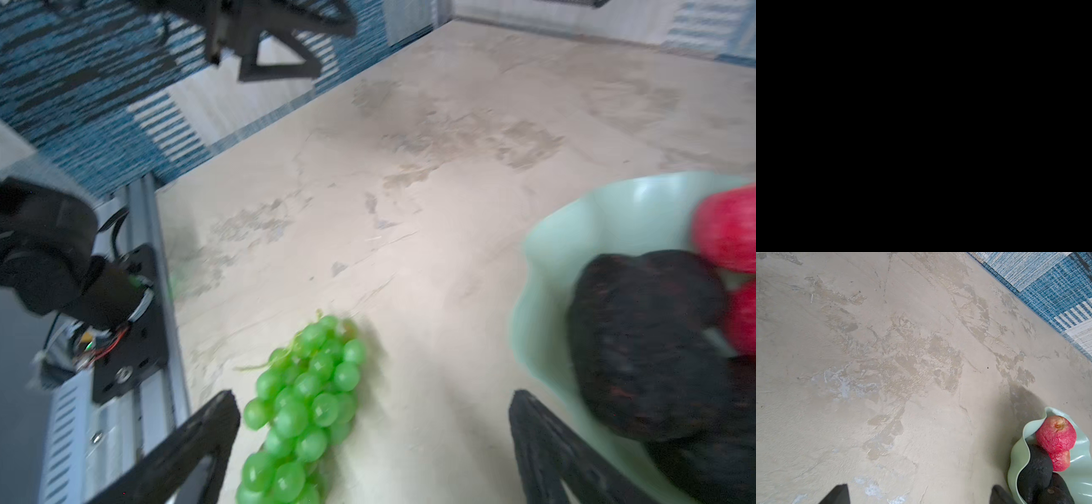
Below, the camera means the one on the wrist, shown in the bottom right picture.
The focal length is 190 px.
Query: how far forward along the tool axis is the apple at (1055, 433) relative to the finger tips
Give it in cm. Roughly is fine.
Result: 18cm
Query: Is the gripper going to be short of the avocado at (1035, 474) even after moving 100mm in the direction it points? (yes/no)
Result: yes
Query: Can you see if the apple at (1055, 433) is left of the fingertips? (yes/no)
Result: no
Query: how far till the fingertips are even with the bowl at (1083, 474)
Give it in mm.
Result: 195mm
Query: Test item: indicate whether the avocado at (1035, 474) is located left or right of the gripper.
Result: right
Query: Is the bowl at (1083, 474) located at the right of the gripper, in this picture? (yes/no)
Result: yes
